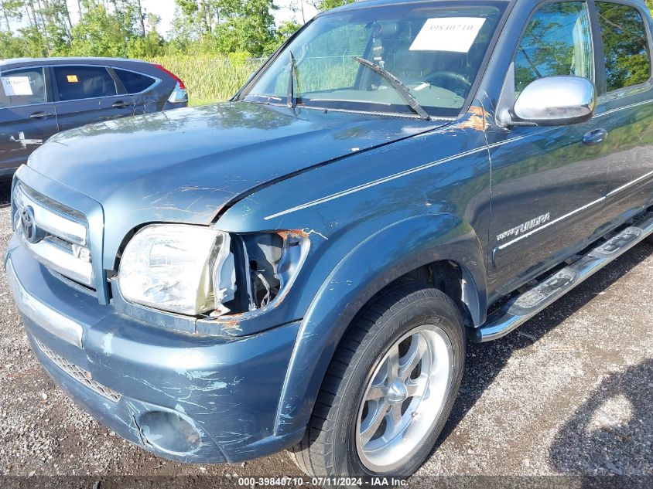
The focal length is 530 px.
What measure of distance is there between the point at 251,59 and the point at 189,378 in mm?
17805

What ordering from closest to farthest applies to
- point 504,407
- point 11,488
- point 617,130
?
1. point 11,488
2. point 504,407
3. point 617,130

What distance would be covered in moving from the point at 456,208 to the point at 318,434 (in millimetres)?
1010

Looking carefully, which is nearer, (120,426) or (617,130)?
(120,426)

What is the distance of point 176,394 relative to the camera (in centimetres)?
157

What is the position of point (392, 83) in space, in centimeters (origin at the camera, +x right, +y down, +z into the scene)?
(32, -78, 255)

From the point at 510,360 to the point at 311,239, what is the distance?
195 centimetres

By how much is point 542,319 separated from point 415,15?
6.88 ft

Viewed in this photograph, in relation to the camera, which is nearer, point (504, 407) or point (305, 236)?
point (305, 236)

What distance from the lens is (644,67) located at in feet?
12.1

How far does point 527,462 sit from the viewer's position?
7.57ft

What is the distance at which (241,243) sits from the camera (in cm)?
159

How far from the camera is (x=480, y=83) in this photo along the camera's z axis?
2384mm

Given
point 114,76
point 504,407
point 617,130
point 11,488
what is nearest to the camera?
point 11,488

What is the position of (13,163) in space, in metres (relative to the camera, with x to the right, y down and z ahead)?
(-3.75, -0.97, 6.37)

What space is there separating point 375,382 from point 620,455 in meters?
1.18

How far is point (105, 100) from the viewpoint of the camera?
23.3 ft

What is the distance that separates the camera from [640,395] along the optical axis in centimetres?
273

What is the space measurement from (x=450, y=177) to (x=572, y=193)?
3.75 ft

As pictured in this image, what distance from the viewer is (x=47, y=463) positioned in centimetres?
232

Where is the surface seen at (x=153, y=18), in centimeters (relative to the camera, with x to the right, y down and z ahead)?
(-1462, -1910, 4501)

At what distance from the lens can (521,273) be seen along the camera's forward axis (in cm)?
279

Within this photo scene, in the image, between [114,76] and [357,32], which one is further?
[114,76]
